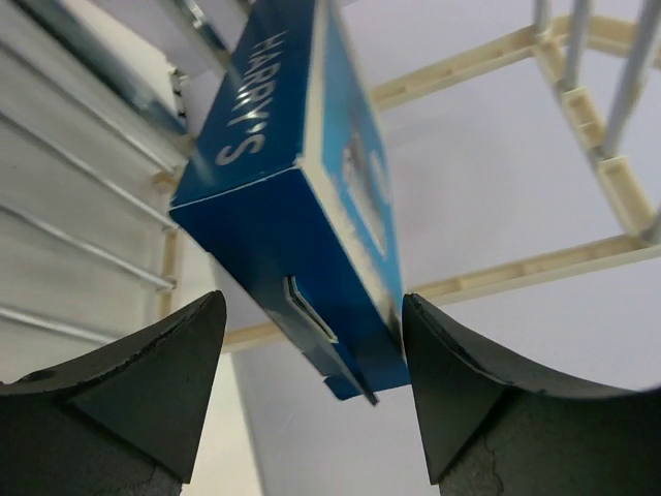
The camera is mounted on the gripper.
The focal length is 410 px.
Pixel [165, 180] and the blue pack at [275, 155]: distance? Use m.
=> 0.330 meters or so.
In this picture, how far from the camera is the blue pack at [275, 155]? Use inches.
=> Its depth is about 3.6 inches.
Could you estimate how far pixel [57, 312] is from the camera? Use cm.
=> 26.3 centimeters from the camera.
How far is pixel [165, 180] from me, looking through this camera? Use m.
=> It's 0.386 meters away.
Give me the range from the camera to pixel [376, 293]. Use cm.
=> Its depth is about 12.5 centimeters.
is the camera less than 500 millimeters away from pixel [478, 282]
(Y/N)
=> Y
